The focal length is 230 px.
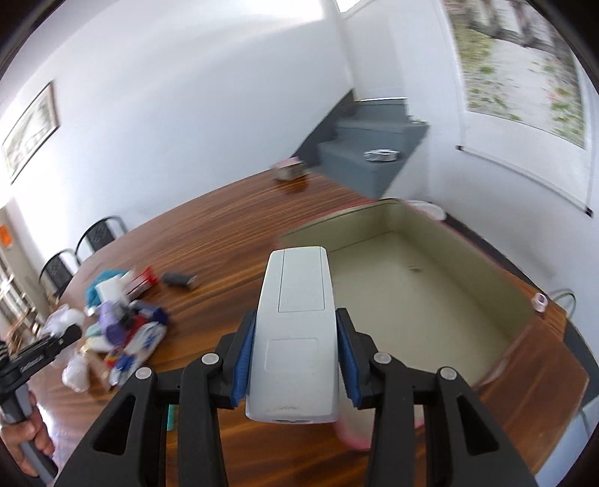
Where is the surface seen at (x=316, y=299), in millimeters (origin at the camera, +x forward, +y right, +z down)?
(113, 10, 21)

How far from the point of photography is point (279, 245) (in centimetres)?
27.7

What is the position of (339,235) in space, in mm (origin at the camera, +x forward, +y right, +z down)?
(308, 60, -29)

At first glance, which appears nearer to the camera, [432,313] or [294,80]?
[432,313]

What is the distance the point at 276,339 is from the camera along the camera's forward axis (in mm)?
98

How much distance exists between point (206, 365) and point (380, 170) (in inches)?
52.23

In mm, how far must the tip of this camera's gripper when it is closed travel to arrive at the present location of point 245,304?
166

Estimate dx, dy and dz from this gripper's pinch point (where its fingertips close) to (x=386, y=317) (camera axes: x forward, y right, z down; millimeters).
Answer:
(83, 90, 25)

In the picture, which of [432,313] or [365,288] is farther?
[365,288]

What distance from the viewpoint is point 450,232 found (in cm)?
21.0

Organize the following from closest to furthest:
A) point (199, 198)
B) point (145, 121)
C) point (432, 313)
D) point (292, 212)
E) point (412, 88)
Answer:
point (432, 313) → point (292, 212) → point (199, 198) → point (412, 88) → point (145, 121)

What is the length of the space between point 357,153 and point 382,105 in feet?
1.732

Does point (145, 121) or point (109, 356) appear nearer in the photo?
point (109, 356)

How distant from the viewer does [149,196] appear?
170.4 centimetres

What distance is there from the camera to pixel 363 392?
6.3cm

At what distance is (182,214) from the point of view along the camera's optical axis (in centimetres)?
66.4

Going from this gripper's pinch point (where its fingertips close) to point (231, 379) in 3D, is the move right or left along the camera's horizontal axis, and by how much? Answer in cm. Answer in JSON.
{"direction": "left", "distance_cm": 2.3}

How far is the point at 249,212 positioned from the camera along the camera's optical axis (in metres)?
0.519

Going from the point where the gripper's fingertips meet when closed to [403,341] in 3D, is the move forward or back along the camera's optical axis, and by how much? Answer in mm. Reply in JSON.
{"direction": "forward", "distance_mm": 56}

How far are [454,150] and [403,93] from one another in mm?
620

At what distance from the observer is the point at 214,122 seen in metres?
1.562

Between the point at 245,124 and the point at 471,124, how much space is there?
1.621 metres

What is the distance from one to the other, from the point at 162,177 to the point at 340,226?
192.4cm

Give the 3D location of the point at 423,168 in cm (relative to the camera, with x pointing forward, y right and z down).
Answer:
(120.1, 80.1, -54.7)

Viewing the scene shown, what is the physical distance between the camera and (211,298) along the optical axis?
1.005ft

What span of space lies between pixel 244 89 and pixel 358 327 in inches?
76.80

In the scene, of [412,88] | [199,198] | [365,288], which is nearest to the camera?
[365,288]
